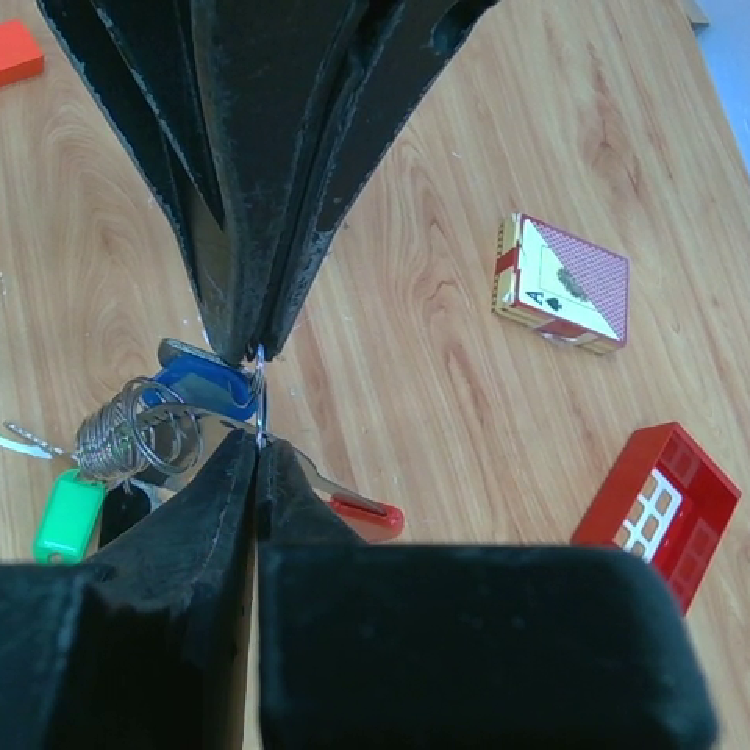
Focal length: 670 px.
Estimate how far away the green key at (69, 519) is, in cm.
28.7
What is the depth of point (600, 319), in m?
0.42
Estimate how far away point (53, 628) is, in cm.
3.4
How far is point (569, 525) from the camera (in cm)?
40.3
